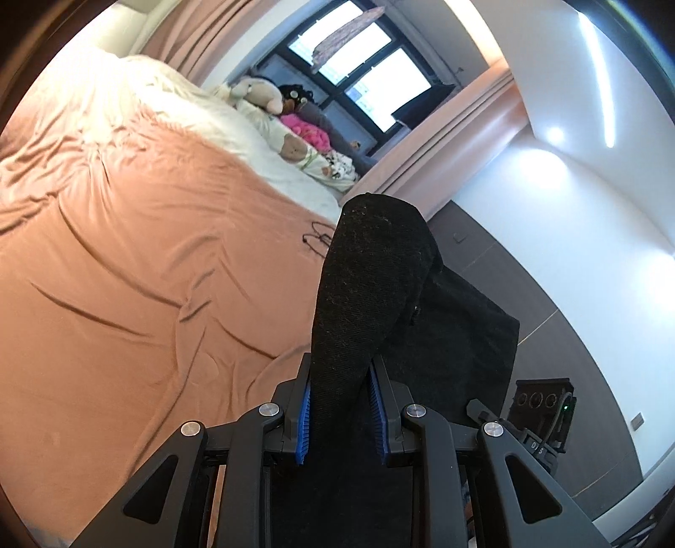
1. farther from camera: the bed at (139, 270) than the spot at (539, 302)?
No.
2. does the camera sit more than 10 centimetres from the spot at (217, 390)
Yes.
